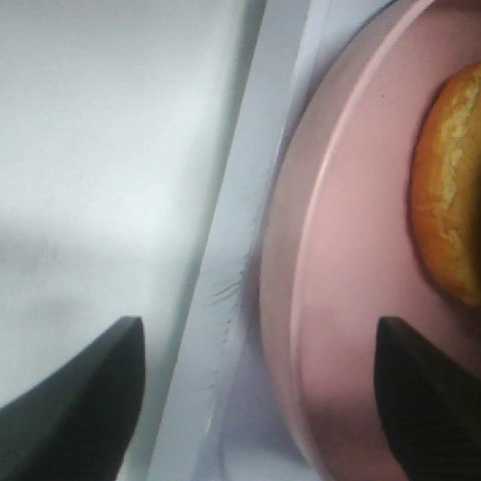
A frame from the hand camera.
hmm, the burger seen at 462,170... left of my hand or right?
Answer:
I'm going with right.
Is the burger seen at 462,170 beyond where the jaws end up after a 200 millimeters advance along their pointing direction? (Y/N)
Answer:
N
